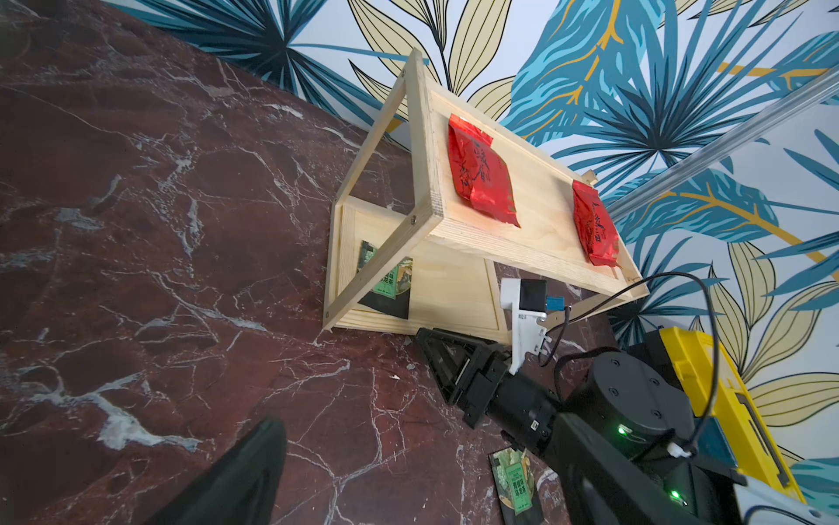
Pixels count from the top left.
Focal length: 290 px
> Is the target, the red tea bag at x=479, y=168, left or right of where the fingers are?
Right
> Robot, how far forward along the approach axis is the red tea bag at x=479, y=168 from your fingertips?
0.179 meters
